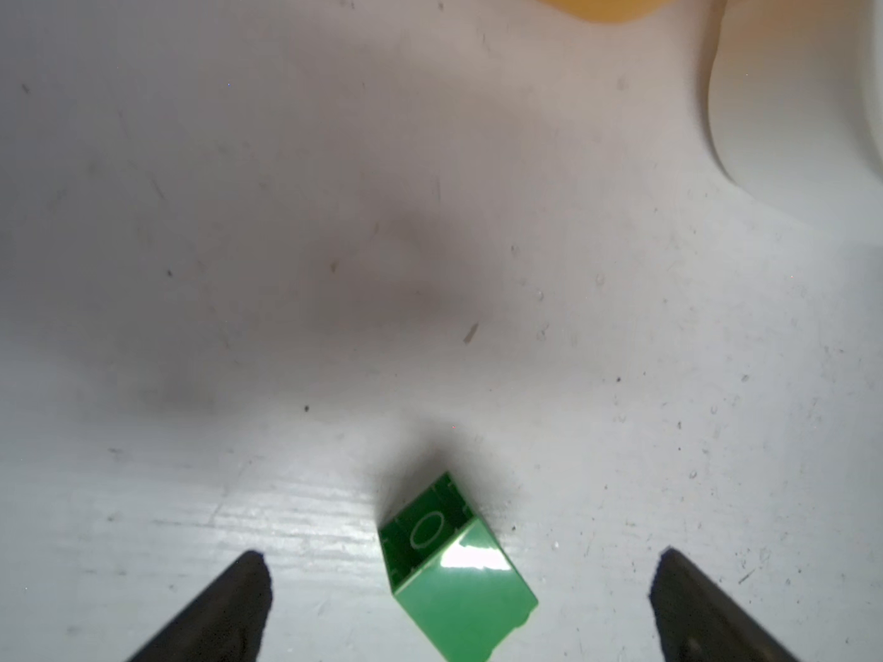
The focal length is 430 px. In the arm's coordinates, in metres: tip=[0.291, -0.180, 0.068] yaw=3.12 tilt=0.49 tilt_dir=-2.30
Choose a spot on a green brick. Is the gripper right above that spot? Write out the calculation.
Green brick: pixel (458, 586)
Where the gripper would land: (398, 464)
Offset right in the picture ≈ 0.012 m
Offset up in the picture ≈ -0.024 m
Picture right, in the arm's axes = (cos(yaw), sin(yaw)) = (cos(3.12), sin(3.12)) = (-1.000, 0.022)
Picture up, in the arm's axes = (-sin(yaw), cos(yaw)) = (-0.022, -1.000)
Move = offset right * picture right + offset up * picture up = 0.012 * (-1.000, 0.022) + (-0.024) * (-0.022, -1.000) = (-0.011, 0.024) m
New position = tip + move = (0.291, -0.180) + (-0.011, 0.024) = (0.280, -0.156) m
Length of the move = sqrt((-0.011)^2 + 0.024^2) = 0.026 m
Lined up (within 0.02 m)? 0.026 >= 0.02, so no
